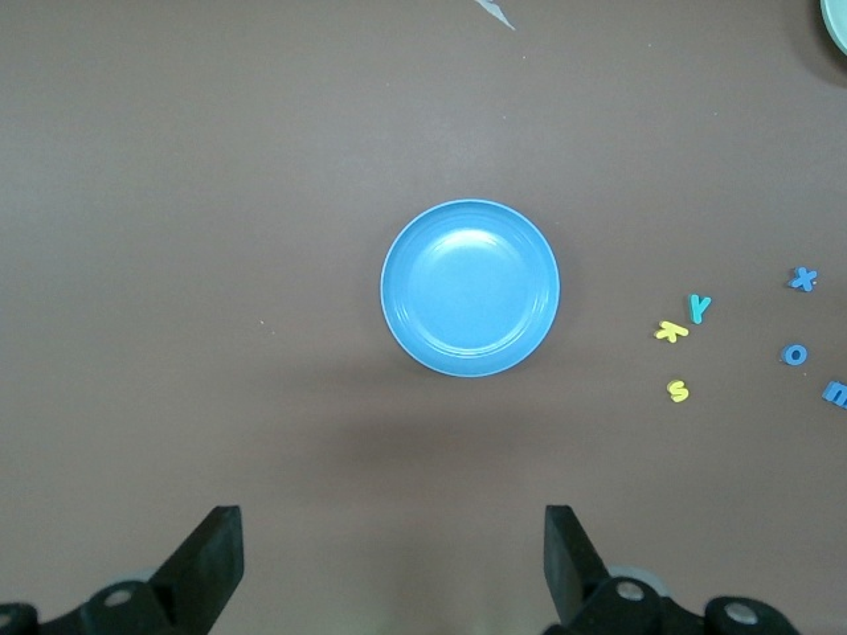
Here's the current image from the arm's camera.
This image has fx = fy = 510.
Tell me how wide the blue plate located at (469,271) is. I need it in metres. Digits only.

0.20

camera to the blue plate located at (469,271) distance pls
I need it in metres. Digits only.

0.58

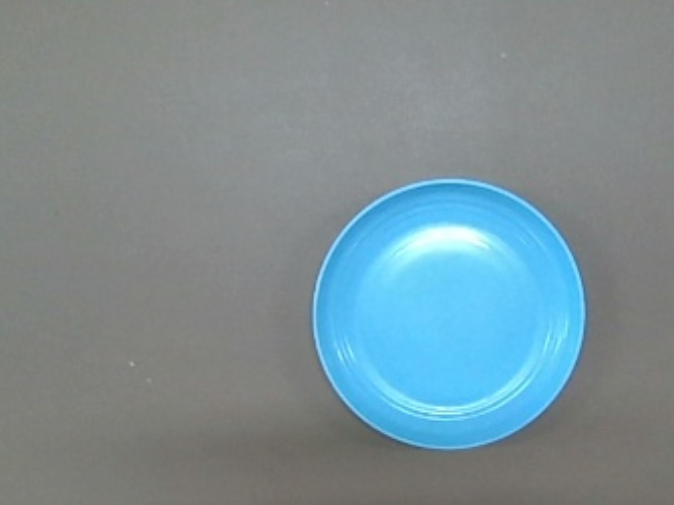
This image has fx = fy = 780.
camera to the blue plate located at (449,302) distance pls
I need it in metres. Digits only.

0.58

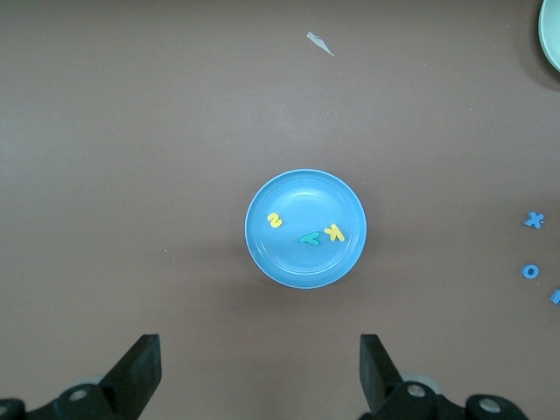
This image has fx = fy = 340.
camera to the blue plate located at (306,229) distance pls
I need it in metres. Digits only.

0.57

